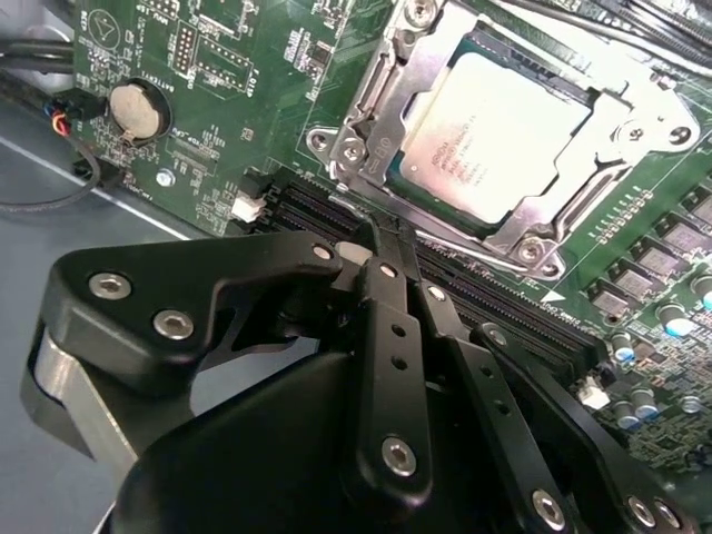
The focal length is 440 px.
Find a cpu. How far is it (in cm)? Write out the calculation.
Position in the image: (490, 138)
Opposite edges: (426, 108), (555, 176)
Span in the image = sqrt((555 - 426)^2 + (176 - 108)^2) = 146 px
Real span: about 4.5 cm
Depth = focal length * real span / span in the image = 440 * 4.5 / 146 = 13.6 cm
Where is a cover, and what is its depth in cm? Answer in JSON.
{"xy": [606, 134], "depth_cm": 12.4}
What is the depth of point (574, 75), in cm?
12.0
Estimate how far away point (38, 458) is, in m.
0.111
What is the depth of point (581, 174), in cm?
13.2
